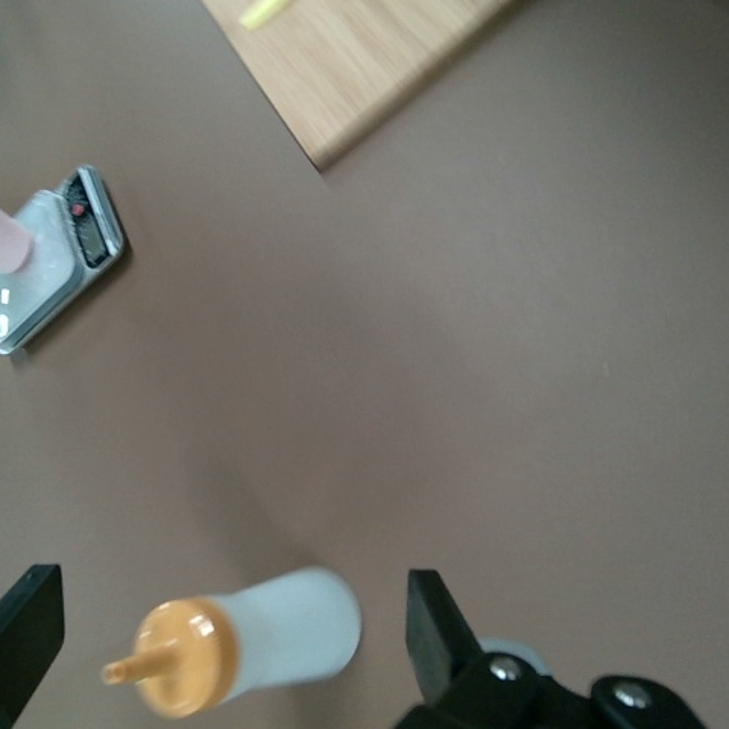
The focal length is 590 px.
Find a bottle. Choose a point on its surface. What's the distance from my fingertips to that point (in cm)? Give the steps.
Where the fingertips would meet: pixel (239, 581), depth ≈ 16.4 cm
Bottle: pixel (237, 644), depth ≈ 30.6 cm
Forward = object depth − fingertip depth = 30.6 − 16.4 = 14.2 cm
Right of the fingertips ≈ -1.1 cm
Down from the fingertips ≈ 8.6 cm
Straight-line distance = √(forward² + right² + down²) = √(14.2² + (-1.1)² + 8.6²) = 16.6 cm
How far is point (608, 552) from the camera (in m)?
0.339
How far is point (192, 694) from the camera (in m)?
0.284
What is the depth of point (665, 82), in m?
0.386
